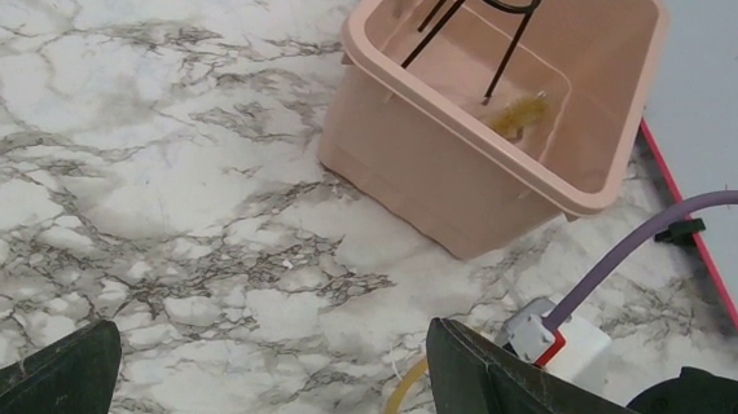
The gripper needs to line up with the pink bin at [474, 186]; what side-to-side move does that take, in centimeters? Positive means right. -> 13.1
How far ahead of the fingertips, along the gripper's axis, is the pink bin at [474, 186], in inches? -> 8.5
